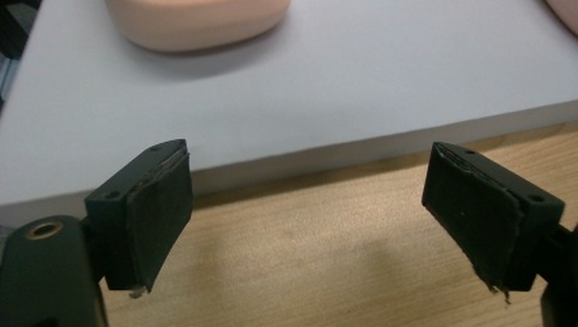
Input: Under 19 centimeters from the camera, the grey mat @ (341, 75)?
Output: yes
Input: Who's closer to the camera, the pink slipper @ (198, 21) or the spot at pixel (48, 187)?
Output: the spot at pixel (48, 187)
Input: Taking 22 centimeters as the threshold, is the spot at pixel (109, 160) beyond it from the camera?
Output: no
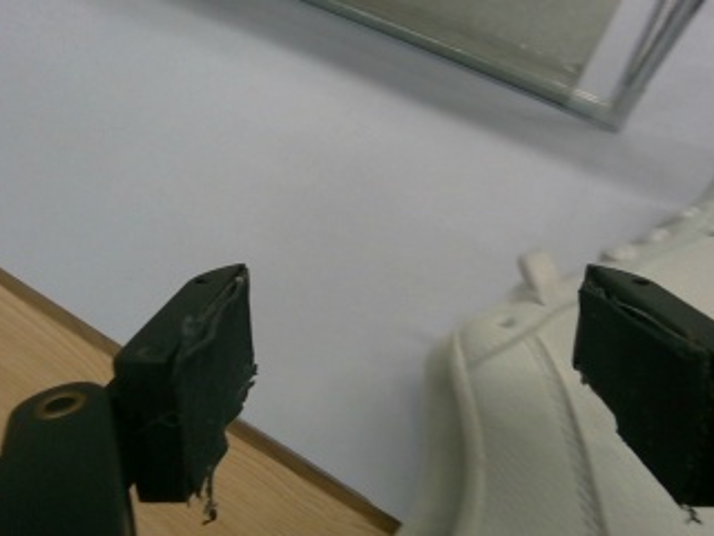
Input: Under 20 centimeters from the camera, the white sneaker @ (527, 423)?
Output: yes
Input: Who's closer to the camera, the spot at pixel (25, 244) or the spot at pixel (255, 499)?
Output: the spot at pixel (255, 499)
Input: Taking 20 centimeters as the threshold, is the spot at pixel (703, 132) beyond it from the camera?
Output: yes
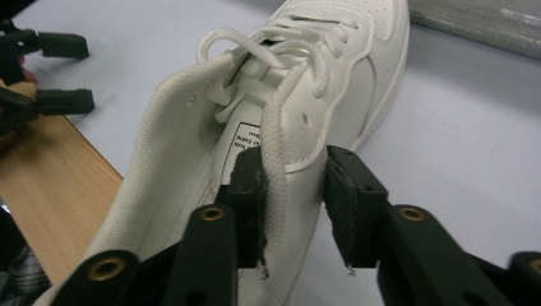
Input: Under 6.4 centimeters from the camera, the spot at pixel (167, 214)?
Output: no
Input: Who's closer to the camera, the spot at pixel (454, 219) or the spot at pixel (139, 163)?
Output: the spot at pixel (139, 163)
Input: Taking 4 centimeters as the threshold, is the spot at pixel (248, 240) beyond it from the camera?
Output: yes
